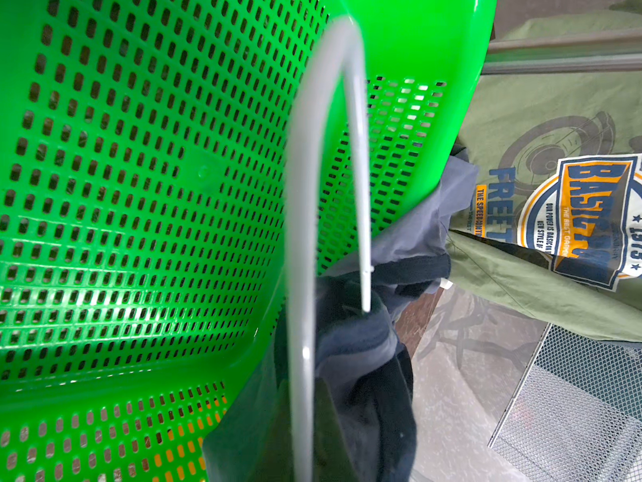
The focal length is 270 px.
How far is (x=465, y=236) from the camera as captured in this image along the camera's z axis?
0.380 m

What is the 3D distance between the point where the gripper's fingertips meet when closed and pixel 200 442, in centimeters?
14.5

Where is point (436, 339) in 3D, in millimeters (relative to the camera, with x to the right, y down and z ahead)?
(309, 249, 752)

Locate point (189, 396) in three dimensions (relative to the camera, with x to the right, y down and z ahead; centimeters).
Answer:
(-10.4, 11.4, 20.6)

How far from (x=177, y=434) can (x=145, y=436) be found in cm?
2.0

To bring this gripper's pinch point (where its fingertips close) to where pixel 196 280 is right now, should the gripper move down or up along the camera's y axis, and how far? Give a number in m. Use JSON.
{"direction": "up", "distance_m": 0.022}

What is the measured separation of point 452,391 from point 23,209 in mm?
840

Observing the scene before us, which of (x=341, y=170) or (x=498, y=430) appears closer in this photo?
(x=341, y=170)

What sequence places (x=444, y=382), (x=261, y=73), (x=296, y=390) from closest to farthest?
(x=296, y=390) < (x=261, y=73) < (x=444, y=382)

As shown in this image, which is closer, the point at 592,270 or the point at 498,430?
the point at 592,270

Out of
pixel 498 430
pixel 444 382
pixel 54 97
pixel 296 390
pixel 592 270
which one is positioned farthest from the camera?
pixel 444 382

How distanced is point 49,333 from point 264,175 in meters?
0.163

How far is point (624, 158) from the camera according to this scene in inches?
11.57

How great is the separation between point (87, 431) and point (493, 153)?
1.482 ft

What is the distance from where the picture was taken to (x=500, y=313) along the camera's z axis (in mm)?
684

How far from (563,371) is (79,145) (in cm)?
74.1

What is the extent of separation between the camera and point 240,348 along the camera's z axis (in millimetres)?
254

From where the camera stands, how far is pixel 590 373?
506 mm

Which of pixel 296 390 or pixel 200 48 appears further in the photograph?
pixel 200 48

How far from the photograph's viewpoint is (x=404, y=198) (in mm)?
210

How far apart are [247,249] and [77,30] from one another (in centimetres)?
15.2

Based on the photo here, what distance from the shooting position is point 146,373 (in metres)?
0.193

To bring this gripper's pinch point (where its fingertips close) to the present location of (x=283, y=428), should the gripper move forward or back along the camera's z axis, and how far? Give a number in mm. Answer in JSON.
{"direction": "back", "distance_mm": 26}

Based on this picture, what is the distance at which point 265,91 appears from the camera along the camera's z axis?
18.9cm

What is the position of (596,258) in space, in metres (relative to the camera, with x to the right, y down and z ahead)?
(0.303, 0.017, 0.317)

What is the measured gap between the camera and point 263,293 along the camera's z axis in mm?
252

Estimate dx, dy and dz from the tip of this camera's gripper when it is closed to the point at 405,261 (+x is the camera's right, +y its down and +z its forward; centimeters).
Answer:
(7.0, -3.5, 11.5)
